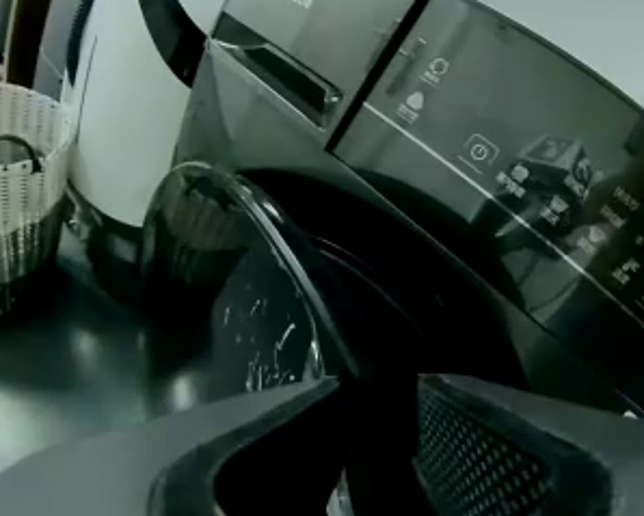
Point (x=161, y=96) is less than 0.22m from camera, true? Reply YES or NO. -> NO
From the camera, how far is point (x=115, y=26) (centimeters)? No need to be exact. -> 48
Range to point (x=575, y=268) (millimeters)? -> 152
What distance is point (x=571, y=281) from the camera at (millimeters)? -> 155
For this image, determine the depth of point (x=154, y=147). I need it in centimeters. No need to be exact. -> 60
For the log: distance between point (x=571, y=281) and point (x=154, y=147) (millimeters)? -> 690
